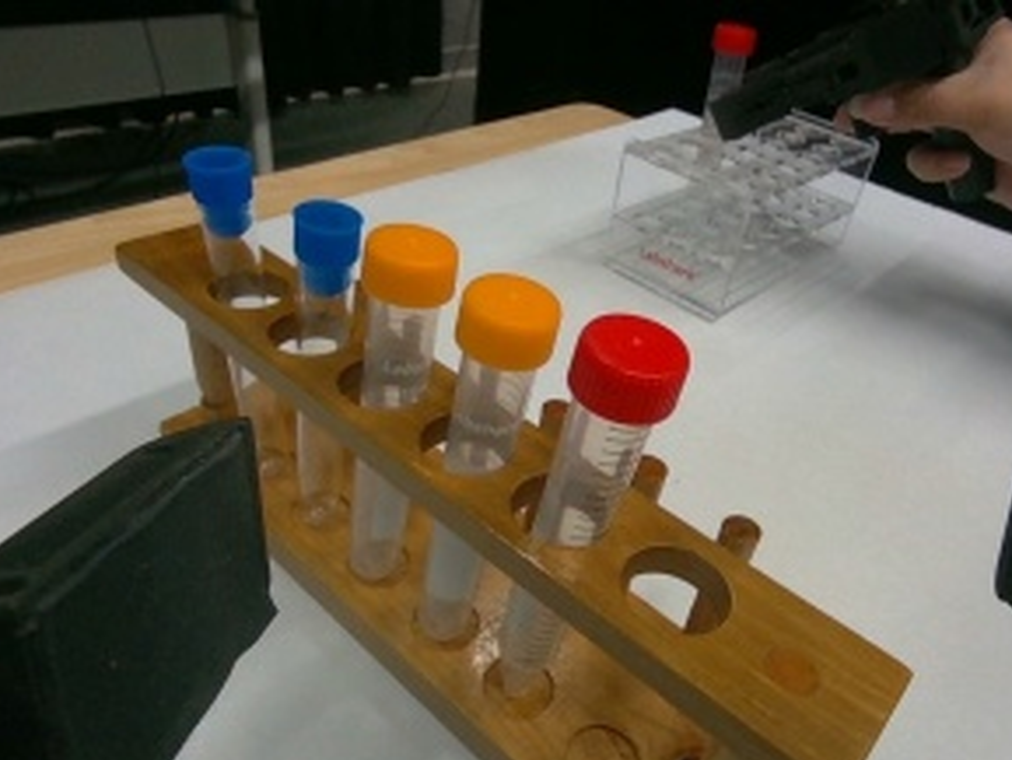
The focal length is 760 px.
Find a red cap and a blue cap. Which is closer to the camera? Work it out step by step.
Red cap: pixel (628, 362), depth ≈ 13.4 cm
Blue cap: pixel (327, 218), depth ≈ 18.3 cm
Depths: 13.4 < 18.3
Answer: red cap
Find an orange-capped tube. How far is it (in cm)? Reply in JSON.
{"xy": [513, 306], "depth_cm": 15.4}
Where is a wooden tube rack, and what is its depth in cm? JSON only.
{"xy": [765, 681], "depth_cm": 13.9}
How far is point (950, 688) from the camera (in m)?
0.246
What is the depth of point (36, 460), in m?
0.271
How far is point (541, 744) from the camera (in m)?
0.198
